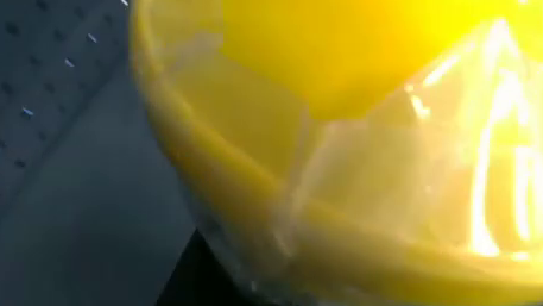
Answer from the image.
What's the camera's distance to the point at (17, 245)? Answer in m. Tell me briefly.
Close to 0.26 metres.
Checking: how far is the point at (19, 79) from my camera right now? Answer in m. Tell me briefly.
Approximately 0.26 metres.
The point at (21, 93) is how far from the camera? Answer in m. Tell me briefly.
Somewhere near 0.27 metres.
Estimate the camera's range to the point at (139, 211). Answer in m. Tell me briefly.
Around 0.28 metres.
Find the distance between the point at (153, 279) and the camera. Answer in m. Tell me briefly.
Somewhere near 0.25 metres.
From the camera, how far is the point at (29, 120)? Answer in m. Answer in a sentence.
That's 0.28 metres.
